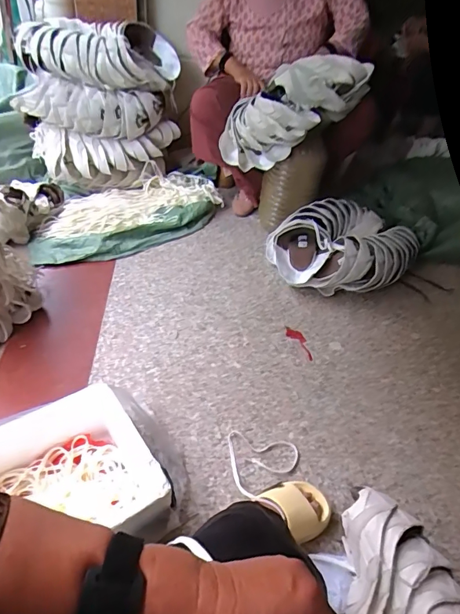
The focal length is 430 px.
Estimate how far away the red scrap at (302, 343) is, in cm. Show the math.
Edges: (285, 329), (312, 358)
Actual size ≈ 11.0 cm
Apparent size = √((312 − 285)² + (358 − 329)²) = 40 px
Distance = focal length × actual size / apparent size = 430 × 11.0 / 40 = 118.2 cm
